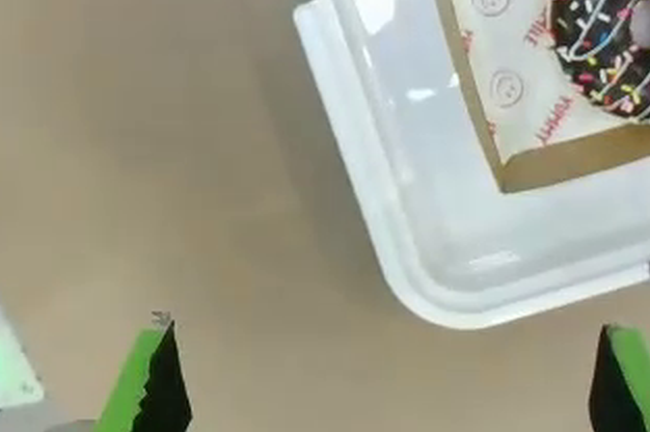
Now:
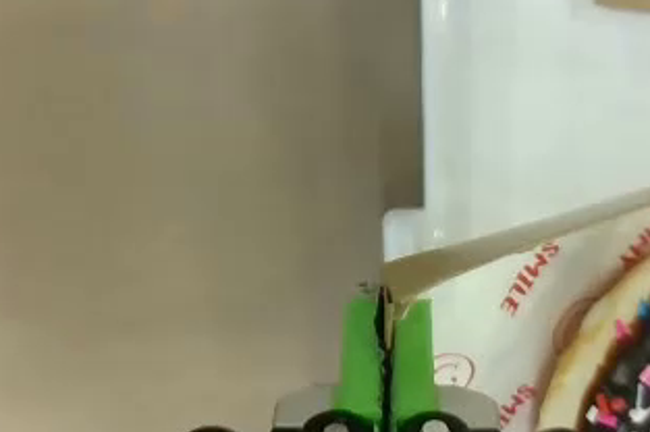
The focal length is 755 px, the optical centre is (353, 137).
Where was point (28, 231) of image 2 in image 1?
[58, 122]
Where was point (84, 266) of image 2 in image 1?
[104, 138]
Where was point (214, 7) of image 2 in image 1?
out of view
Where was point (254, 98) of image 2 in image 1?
out of view
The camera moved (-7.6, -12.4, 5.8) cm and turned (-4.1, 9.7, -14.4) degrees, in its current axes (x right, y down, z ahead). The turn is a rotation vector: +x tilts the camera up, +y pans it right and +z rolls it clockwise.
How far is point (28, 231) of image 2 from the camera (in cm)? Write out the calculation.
Same point in image 1: (58, 122)
Lens distortion: too large to triangulate
Estimated depth ≈ 30.0 cm
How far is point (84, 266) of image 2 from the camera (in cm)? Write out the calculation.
Same point in image 1: (104, 138)
Lens distortion: too large to triangulate
Estimated depth ≈ 30.5 cm
